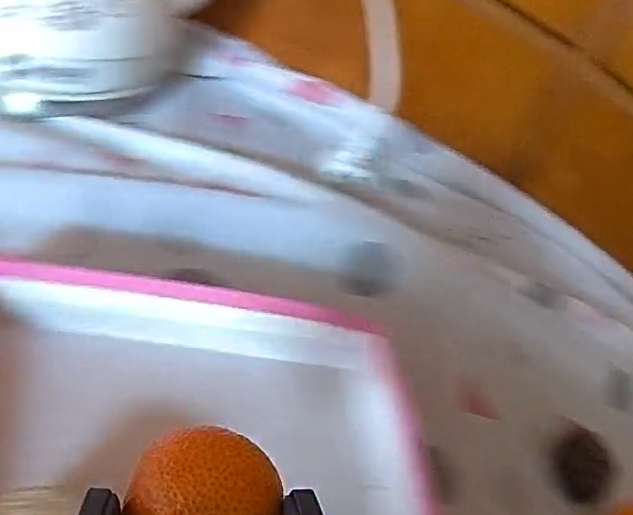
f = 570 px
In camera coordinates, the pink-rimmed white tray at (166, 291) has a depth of 0.210 meters.
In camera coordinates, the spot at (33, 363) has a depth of 0.186 meters.
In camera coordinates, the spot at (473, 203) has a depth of 0.430 meters.
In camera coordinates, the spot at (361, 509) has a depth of 0.199 meters.
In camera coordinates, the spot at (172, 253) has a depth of 0.261 meters.
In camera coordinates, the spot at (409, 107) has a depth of 0.444 meters.
